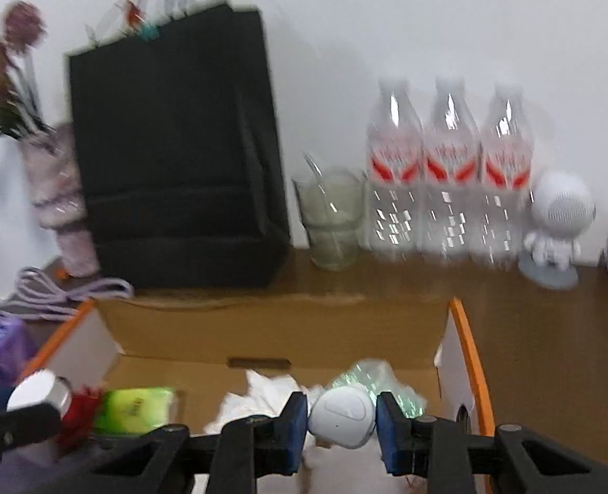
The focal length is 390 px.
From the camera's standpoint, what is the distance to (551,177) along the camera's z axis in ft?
1.23

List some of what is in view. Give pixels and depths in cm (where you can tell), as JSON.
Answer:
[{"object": "cardboard box", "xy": [277, 335], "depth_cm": 31.5}, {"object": "small white rounded case", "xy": [342, 419]}, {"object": "green packet", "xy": [136, 406], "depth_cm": 27.2}]

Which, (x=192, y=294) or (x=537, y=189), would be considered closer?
(x=537, y=189)

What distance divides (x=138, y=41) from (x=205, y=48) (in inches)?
3.90

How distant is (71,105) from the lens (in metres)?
0.41

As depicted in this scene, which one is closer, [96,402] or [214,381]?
[96,402]

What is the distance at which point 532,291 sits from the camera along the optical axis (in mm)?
391

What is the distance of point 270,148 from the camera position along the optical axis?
1.465ft

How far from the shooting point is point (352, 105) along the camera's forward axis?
451 mm

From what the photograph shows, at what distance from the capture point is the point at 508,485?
60 mm

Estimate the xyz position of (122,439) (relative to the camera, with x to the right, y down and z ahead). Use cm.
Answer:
(-14.0, 13.6, 24.2)

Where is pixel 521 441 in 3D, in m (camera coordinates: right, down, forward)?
(0.049, 0.042, 0.069)

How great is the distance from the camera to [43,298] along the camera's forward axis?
478 mm

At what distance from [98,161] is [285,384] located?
0.37 metres

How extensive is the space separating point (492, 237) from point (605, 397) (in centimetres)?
24.0

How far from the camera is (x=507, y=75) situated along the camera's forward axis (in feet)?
1.24

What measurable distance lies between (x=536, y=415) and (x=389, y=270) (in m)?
0.26
